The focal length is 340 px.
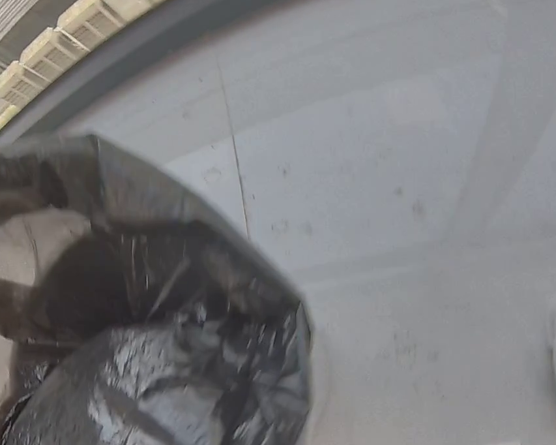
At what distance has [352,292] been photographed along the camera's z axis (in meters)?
0.379

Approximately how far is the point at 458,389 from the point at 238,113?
441 millimetres

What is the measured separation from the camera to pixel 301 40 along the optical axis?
0.523 m

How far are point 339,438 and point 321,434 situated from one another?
0.064 feet

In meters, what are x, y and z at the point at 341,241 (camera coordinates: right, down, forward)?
(0.072, 0.019, 0.403)

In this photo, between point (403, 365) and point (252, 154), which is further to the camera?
point (252, 154)

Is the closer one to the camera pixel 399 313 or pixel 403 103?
pixel 399 313

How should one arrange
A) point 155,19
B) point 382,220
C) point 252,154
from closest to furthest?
1. point 382,220
2. point 252,154
3. point 155,19

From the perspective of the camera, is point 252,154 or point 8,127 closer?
point 252,154

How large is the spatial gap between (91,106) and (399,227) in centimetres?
62.2

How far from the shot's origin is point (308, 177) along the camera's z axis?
1.452 feet

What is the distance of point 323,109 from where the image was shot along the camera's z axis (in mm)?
469

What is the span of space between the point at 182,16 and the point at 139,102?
17.2 cm

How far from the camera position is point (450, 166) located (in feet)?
1.302

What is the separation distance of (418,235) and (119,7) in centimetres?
62.9

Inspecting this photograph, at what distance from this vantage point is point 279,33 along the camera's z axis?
0.542 metres

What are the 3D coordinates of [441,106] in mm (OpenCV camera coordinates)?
(202, -143, 423)

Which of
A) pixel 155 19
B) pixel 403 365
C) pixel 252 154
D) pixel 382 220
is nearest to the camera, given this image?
pixel 403 365

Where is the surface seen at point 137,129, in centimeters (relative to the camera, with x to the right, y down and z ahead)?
(-23.6, -17.4, 57.5)

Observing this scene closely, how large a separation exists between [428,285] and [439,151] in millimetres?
153

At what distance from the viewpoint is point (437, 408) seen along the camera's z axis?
1.028ft

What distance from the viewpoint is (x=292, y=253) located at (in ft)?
1.360

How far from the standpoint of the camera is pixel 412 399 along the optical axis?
0.323 metres
